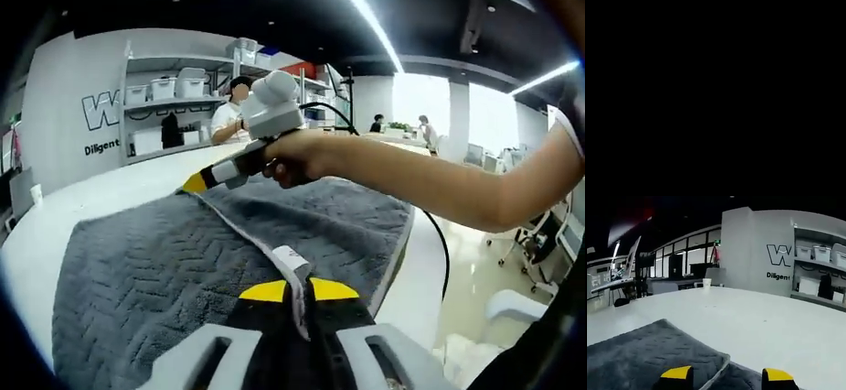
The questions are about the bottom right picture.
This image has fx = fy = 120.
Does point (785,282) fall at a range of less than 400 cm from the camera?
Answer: yes
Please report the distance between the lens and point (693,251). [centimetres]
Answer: It's roughly 473.1 cm from the lens.
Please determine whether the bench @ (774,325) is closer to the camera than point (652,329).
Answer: no
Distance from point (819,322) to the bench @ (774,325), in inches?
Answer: Somewhere around 8.3 in.
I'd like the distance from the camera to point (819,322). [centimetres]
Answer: The camera is 30.9 cm from point (819,322).
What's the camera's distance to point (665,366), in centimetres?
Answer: Roughly 13.2 cm.
